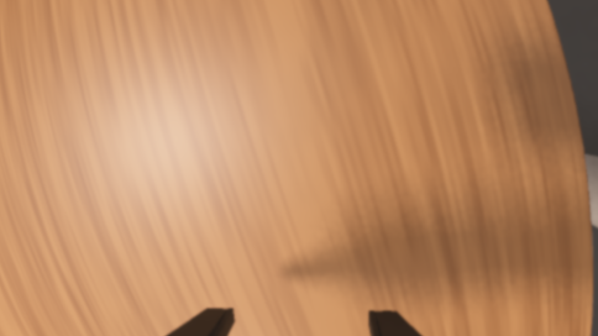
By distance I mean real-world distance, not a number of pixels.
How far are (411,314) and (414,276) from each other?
0.057 feet

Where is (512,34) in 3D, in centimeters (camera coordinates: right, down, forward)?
(7.7, -5.1, 11.0)

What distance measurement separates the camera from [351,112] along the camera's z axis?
123 mm

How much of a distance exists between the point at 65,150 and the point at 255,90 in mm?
94

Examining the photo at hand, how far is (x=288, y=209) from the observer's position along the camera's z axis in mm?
131

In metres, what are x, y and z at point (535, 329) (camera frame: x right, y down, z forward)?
(0.104, 0.071, 0.124)

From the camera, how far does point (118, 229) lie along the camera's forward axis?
14.3cm

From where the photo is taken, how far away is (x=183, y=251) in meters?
0.139

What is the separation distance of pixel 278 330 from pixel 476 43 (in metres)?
0.136

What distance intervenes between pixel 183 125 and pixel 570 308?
7.22 inches

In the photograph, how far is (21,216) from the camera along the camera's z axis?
5.98 inches

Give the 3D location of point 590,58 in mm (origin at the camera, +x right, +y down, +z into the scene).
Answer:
(717, -290, 663)

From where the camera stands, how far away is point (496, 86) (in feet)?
0.374

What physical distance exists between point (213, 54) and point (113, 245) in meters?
0.094

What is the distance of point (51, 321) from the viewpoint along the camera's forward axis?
160mm

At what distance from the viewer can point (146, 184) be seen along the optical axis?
0.137 m

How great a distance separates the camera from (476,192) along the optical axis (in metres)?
0.120
